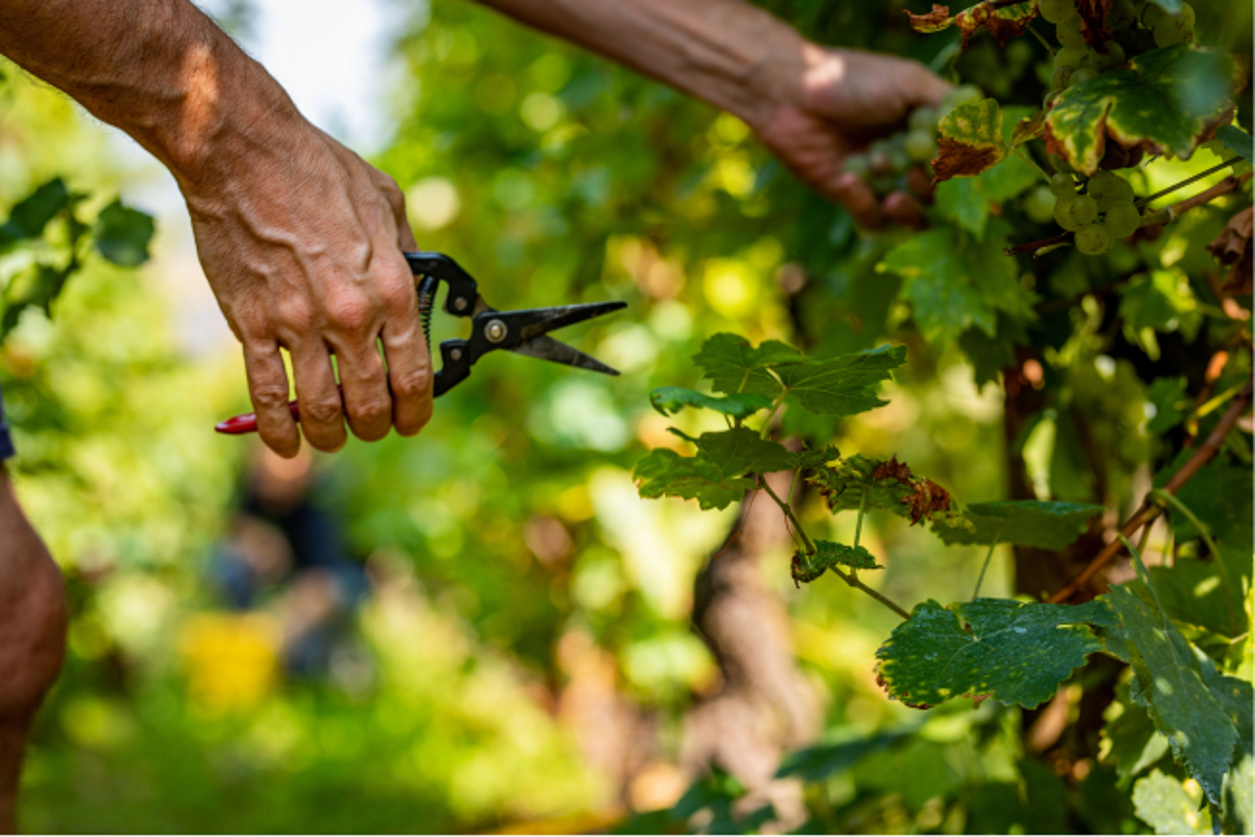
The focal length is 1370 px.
Tell me the distance from the viewpoint to the vine leaf at x=1171, y=683.
Answer: 0.52m
